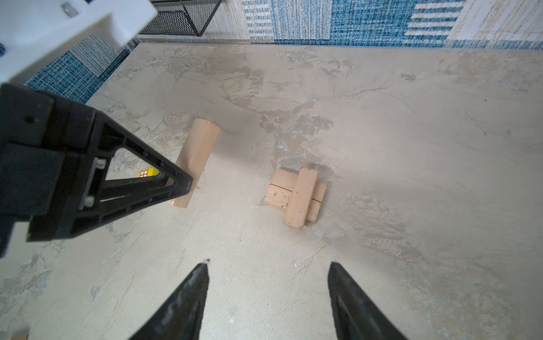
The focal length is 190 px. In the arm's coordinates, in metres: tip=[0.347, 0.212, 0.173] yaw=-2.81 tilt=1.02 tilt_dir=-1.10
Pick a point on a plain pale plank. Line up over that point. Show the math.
Plain pale plank: at (306, 181)
Spot straight below the gripper: (295, 283)
Offset right in the image ~ 0.025 m
Offset up in the image ~ 0.108 m
Image right, in the arm's axes = (cos(yaw), sin(yaw)) = (cos(-2.81), sin(-2.81)) = (-0.946, -0.326)
Image up, in the arm's axes = (-sin(yaw), cos(yaw)) = (0.326, -0.946)
Move = offset right * image right + offset up * image up = 0.025 * (-0.946, -0.326) + 0.108 * (0.326, -0.946) = (0.012, -0.110) m
Target = tip + move = (0.347, 0.212) + (0.012, -0.110) = (0.359, 0.102) m
Distance to move = sqrt(0.012**2 + (-0.110)**2) = 0.111 m
Already lined up (within 0.02 m)? 0.111 >= 0.02, so no
